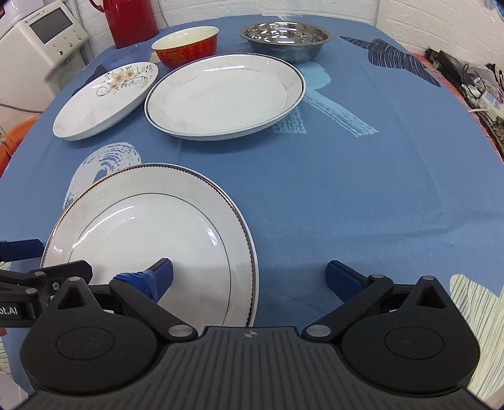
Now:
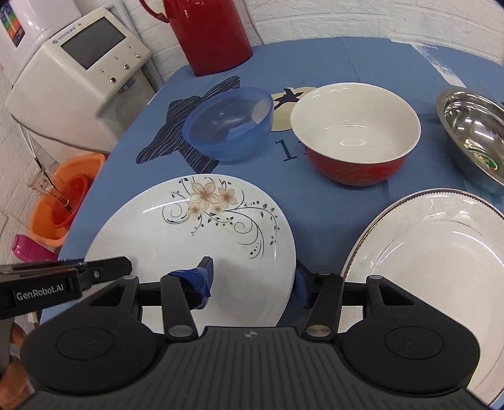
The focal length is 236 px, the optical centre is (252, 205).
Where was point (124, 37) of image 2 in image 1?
[72, 23]
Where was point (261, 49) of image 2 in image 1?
[165, 30]
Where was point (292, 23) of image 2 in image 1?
[189, 11]
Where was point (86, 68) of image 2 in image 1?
[44, 43]
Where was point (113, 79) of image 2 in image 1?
[61, 52]
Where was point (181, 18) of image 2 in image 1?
[113, 10]
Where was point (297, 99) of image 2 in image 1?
hidden
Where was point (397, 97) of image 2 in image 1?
[214, 28]
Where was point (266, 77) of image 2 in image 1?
hidden
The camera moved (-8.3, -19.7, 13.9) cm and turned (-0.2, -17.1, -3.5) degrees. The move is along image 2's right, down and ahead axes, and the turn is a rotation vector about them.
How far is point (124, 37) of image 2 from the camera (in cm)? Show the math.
Same point in image 1: (72, 23)
Lens distortion: too large to triangulate
Estimated depth ≈ 40.9 cm
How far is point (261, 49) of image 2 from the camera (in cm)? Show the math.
Same point in image 1: (165, 30)
Lens distortion: too large to triangulate
Estimated depth ≈ 43.4 cm
